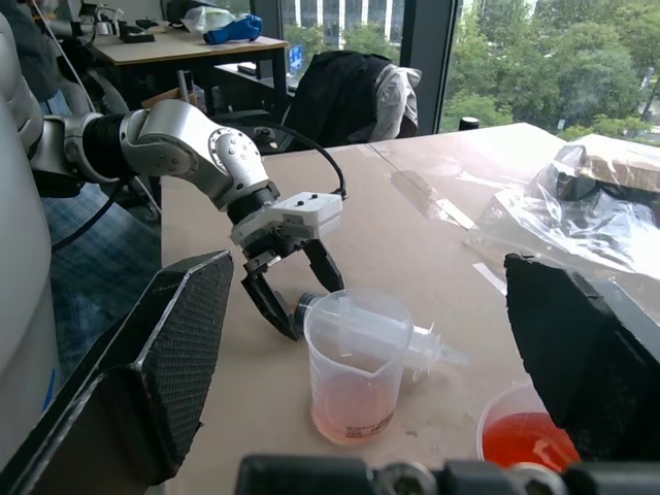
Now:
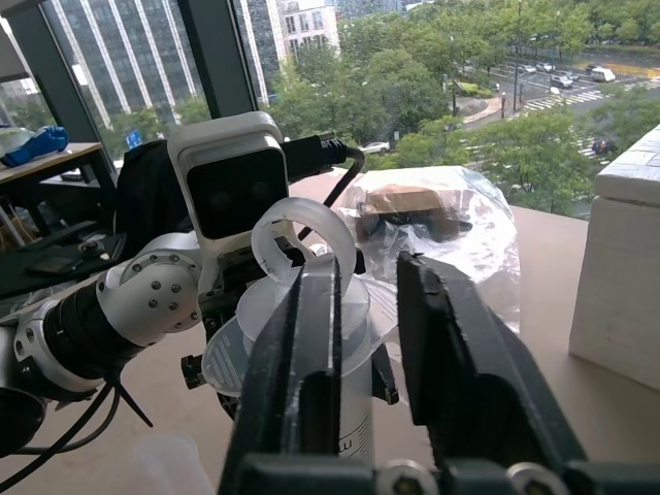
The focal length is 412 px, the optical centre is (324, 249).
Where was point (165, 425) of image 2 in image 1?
hidden
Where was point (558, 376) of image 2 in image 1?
out of view
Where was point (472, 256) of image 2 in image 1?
out of view
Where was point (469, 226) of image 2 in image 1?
out of view
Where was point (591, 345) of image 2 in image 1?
out of view
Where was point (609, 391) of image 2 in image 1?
out of view
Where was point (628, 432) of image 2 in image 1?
out of view
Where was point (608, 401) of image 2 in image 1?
out of view
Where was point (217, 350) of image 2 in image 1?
moved
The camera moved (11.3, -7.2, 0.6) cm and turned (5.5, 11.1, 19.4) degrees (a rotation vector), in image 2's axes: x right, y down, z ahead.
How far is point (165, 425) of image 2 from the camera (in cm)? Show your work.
Same point in image 1: hidden, so can't triangulate
Estimated depth ≈ 39.3 cm
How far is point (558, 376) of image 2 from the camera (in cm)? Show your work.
Same point in image 1: out of view, so can't triangulate
Estimated depth ≈ 34.6 cm
